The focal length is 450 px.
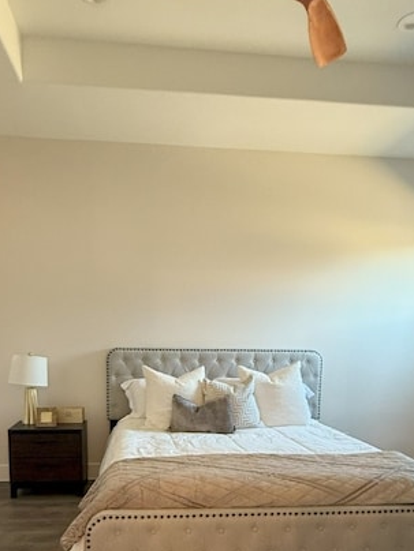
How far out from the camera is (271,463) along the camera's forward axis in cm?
236

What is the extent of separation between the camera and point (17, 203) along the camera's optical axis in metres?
4.31

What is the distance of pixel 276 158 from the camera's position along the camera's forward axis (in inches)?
185

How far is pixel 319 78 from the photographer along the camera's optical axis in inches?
150

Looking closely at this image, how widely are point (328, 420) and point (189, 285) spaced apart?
1954mm

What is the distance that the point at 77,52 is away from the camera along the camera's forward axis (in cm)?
357

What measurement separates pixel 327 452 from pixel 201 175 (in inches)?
111

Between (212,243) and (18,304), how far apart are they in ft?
6.22

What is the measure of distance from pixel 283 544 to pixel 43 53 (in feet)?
11.5

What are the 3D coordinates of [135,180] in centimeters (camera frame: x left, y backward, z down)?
(66, -449, -78)

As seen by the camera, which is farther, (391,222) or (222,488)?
(391,222)

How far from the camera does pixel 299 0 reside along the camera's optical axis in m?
2.49

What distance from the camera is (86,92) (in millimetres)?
3605

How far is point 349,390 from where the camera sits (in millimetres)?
4518

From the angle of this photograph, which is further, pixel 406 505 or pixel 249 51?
pixel 249 51

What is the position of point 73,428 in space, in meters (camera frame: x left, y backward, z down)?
(1.14, -3.60, 1.31)

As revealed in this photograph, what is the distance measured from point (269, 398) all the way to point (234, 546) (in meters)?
1.87

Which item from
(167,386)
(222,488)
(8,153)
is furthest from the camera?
(8,153)

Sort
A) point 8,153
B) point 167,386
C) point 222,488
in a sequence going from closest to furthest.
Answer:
point 222,488
point 167,386
point 8,153

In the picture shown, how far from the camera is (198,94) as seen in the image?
3.66 m

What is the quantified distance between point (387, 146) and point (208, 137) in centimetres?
162

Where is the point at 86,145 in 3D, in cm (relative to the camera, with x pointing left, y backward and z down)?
(109, -447, -107)

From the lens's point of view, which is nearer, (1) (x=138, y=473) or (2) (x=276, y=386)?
(1) (x=138, y=473)
